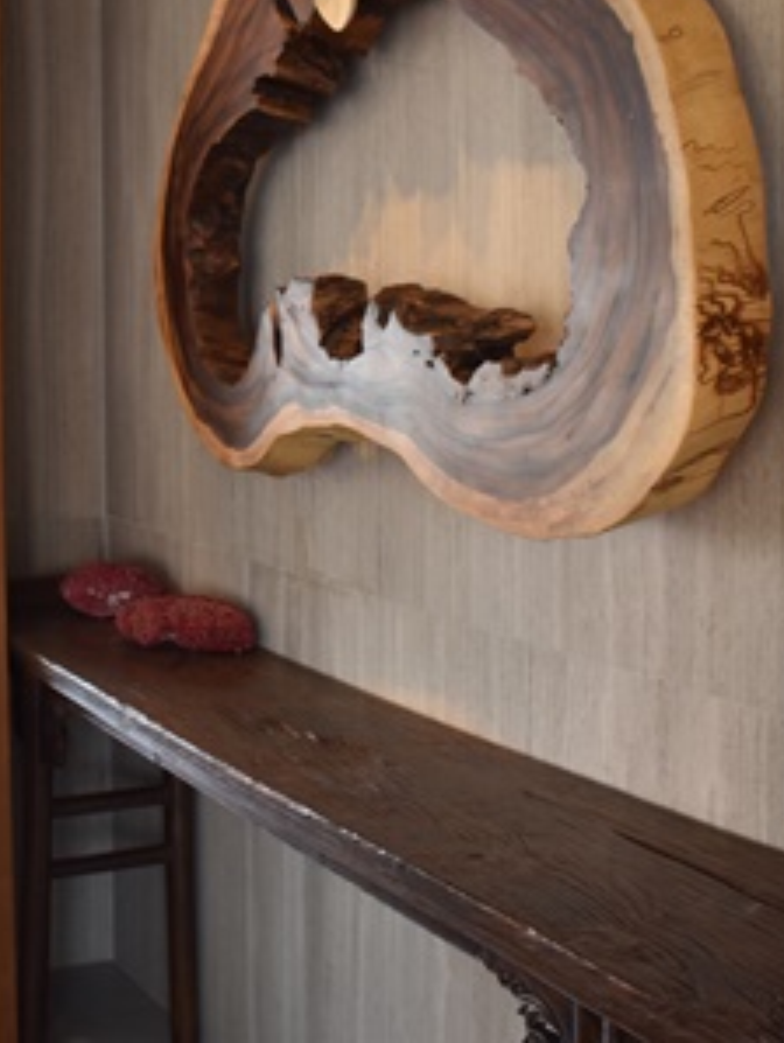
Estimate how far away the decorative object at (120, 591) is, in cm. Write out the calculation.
Endpoints: (66, 605), (154, 566)
Actual size ≈ 19.7 cm
Apparent size = √((154 - 66)² + (605 - 566)²) = 96 px
Focal length ≈ 1570 px
Depth = focal length × actual size / apparent size = 1570 × 19.7 / 96 = 322.2 cm
